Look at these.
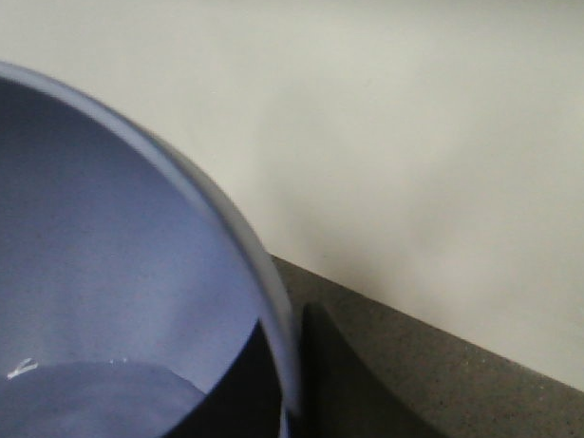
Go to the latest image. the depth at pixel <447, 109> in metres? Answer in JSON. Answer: {"value_m": 0.279}
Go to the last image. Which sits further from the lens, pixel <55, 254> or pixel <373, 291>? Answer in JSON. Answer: {"value": "pixel <373, 291>"}
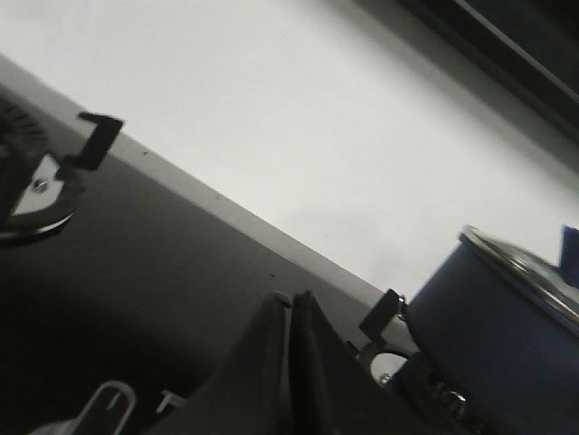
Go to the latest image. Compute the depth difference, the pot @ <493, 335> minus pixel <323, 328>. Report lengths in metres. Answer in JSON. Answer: {"value_m": 0.202}
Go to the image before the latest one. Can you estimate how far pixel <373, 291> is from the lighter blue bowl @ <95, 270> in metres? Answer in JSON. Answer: {"value_m": 0.291}
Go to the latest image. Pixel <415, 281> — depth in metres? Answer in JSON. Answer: {"value_m": 0.630}
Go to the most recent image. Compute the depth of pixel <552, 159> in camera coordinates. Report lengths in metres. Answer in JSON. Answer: {"value_m": 0.585}
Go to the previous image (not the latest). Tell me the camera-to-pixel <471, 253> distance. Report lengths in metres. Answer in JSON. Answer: {"value_m": 0.328}
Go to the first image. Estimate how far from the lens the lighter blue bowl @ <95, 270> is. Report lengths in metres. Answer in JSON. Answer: {"value_m": 0.151}
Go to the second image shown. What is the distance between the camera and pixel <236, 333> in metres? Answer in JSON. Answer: {"value_m": 0.333}
